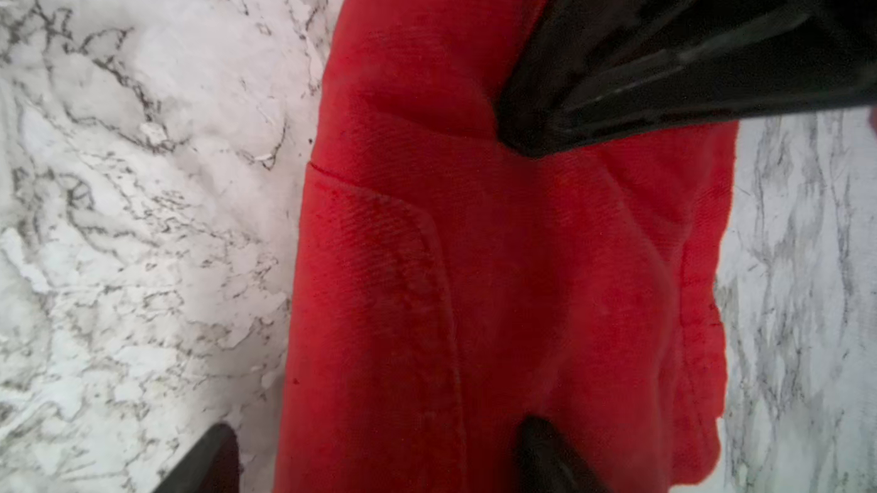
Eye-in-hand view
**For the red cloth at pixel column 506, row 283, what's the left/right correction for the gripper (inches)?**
right: 1.1 inches

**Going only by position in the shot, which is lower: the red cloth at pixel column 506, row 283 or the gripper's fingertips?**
the gripper's fingertips

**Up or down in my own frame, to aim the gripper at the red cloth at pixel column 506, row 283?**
up

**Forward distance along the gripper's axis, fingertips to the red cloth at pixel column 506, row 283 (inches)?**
about 0.7 inches

